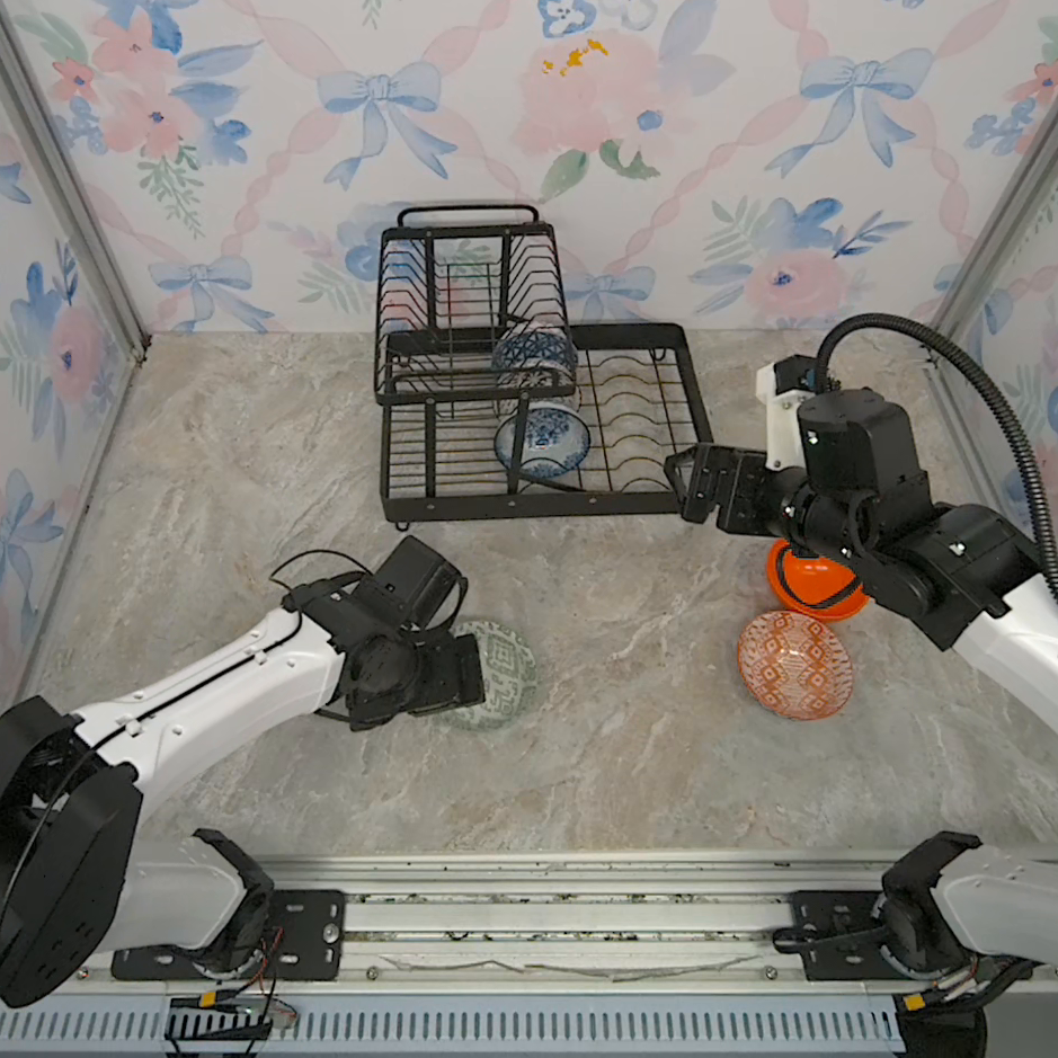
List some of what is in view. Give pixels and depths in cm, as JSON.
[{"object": "red patterned bowl", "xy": [793, 663], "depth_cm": 90.4}]
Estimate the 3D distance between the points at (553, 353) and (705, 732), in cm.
51.6
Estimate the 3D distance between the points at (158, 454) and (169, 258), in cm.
27.1
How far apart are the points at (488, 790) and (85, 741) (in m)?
0.482
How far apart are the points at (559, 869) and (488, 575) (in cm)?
31.5
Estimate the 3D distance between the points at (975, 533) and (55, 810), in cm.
56.5
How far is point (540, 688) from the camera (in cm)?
90.1
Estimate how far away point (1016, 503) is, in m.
1.094
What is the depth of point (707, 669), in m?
0.918
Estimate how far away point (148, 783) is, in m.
0.452
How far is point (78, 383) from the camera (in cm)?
112.2
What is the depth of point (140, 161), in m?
1.034
